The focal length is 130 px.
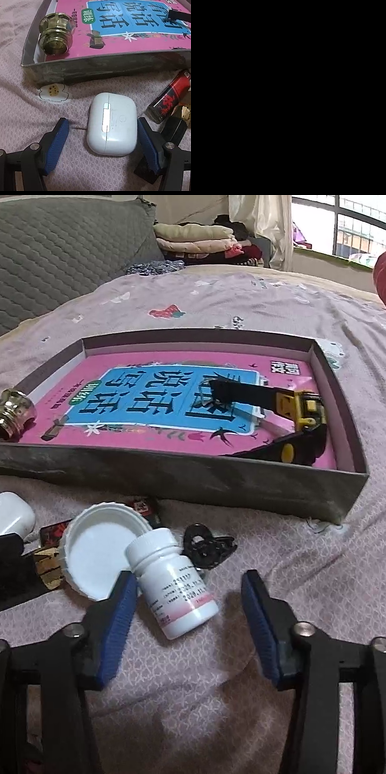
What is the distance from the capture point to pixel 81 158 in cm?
10.1

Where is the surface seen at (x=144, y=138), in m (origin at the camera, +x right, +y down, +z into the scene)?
(0.037, 0.033, 0.091)

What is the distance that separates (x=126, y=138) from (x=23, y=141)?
0.089 meters

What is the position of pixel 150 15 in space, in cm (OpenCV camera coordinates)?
(9.0, -13.2, 17.3)

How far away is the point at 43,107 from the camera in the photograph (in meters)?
0.119

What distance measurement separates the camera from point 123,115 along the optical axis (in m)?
0.107

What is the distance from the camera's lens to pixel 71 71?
0.374 feet

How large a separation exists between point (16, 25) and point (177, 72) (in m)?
0.267

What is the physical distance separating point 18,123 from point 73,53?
0.094 m

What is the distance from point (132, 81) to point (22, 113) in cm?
11.6

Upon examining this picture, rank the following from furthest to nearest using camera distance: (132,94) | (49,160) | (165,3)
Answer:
(165,3), (132,94), (49,160)

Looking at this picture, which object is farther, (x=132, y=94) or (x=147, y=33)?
(x=147, y=33)

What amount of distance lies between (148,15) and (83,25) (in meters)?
0.107

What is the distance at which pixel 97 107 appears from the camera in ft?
0.362

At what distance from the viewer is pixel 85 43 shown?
5.78 inches

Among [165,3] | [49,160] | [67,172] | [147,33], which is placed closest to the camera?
[49,160]

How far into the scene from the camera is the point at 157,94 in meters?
0.128

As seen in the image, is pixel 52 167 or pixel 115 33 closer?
pixel 52 167

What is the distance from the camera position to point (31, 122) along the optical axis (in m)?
0.109

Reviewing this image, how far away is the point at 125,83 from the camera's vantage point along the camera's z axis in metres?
0.132

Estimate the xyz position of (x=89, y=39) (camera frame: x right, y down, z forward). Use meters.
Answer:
(-0.008, -0.067, 0.149)

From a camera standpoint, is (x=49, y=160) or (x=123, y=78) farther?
(x=123, y=78)

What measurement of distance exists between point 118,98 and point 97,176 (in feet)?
0.233
